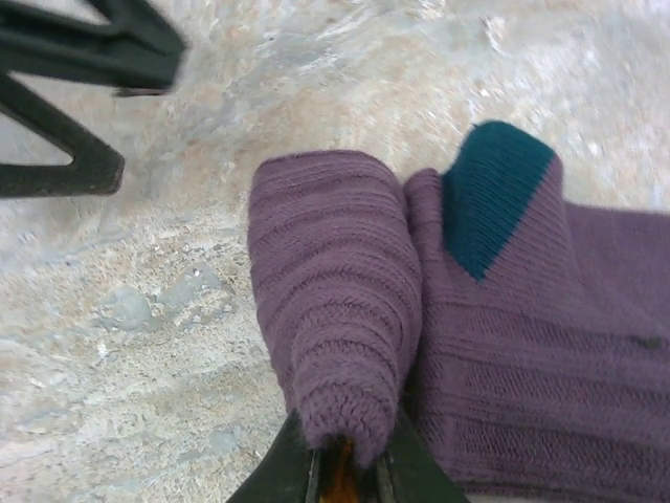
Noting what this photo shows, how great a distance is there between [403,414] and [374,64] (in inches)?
6.14

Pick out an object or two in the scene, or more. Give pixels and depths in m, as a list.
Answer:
- roll (335, 284): 0.091 m

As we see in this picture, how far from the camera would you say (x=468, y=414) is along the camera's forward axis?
95 mm

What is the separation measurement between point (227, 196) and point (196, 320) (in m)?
0.05

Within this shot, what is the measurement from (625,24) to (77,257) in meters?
0.24

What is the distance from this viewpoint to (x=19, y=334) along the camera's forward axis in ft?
0.49

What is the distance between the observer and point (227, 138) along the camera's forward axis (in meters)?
0.18

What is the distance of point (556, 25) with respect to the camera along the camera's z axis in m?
0.17

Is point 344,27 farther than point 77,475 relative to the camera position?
Yes

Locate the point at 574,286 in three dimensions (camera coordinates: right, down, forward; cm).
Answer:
(6.1, 0.9, 10.6)

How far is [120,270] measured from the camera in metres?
0.15

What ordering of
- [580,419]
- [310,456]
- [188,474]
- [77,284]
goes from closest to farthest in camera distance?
[310,456]
[580,419]
[188,474]
[77,284]

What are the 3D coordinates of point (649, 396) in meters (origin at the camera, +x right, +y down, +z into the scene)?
(0.070, 0.033, 0.092)

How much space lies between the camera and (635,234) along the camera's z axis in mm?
113

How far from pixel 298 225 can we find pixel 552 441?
3.11 inches

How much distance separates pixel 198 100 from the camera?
0.20m

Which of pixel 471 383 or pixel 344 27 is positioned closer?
pixel 471 383

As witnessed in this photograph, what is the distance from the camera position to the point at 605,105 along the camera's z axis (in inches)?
5.76
